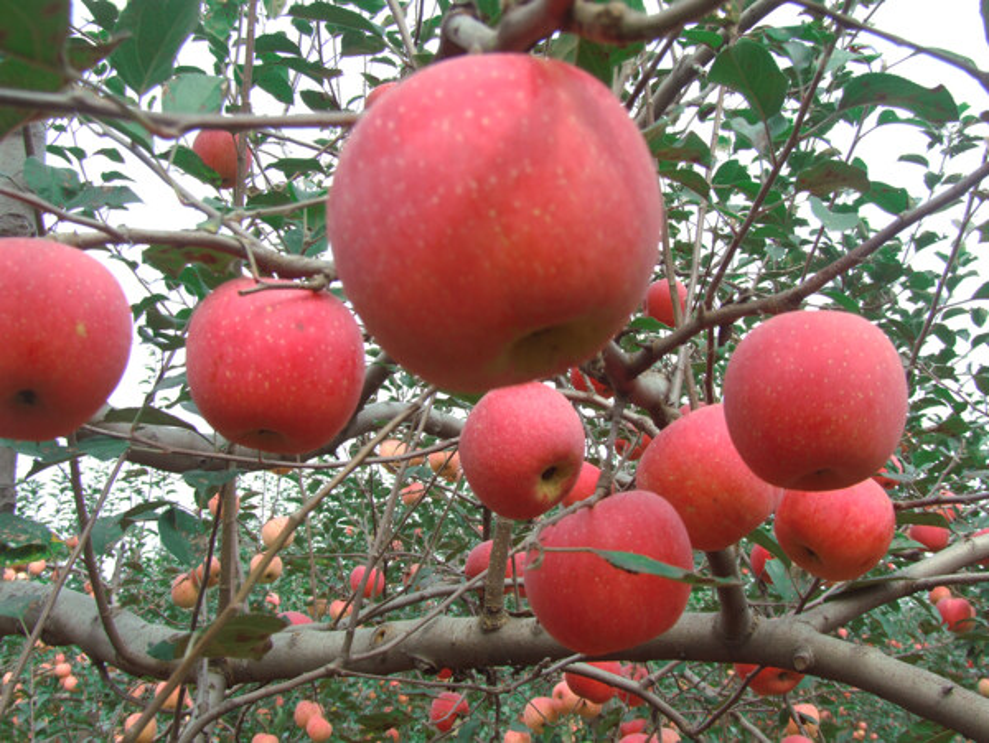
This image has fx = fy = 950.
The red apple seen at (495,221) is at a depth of twenty-six centimetres.
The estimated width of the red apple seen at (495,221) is nine centimetres.
